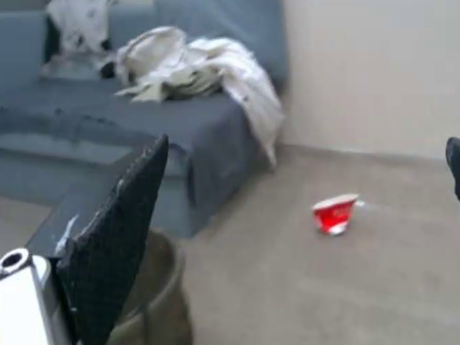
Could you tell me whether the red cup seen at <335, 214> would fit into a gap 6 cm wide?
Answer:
no
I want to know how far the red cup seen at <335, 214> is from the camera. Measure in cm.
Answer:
106.9 cm.
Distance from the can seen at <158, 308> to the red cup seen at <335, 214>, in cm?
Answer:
Looks like 68.9 cm.
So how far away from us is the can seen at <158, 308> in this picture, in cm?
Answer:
Around 48.6 cm.
